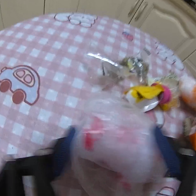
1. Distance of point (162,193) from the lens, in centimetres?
11.3
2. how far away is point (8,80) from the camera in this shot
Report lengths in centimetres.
12.4
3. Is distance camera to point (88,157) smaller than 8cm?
no
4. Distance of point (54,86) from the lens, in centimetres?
13.8
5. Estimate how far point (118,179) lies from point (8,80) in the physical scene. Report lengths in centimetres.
16.5
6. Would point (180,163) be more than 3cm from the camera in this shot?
yes
